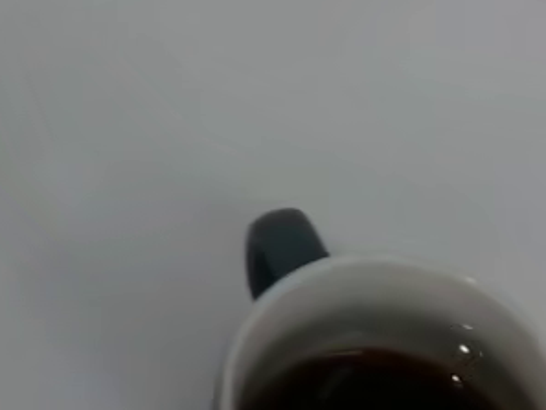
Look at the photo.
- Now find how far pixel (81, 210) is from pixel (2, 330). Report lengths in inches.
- Approx. 2.1 inches.
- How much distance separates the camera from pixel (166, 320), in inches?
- Approx. 14.4 inches.
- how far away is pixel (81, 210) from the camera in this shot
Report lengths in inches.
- Approx. 15.4 inches.
